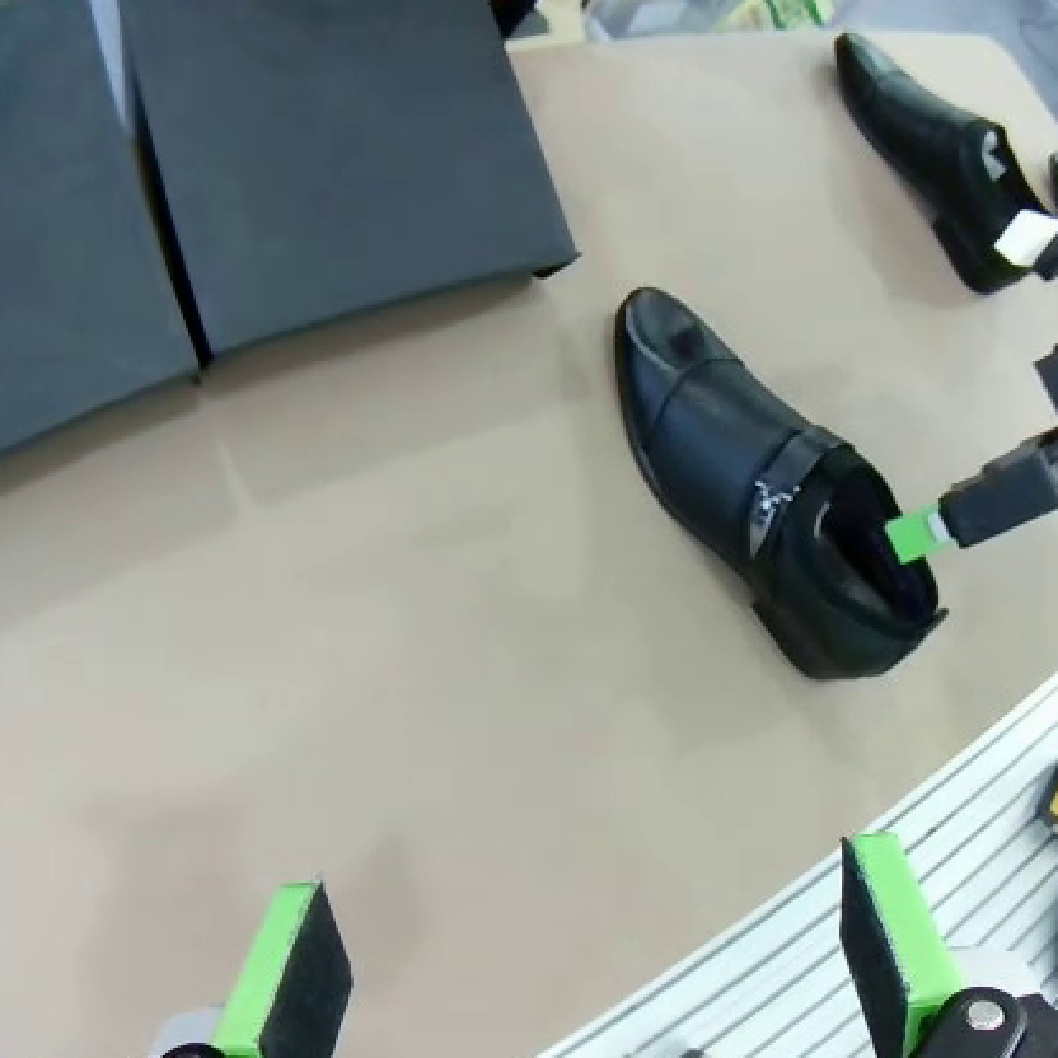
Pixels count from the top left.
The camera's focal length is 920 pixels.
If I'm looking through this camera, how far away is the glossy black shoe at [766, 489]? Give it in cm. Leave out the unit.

50.0

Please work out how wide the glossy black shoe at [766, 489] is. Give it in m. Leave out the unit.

0.096

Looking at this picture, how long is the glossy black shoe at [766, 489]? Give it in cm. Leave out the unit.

26.6

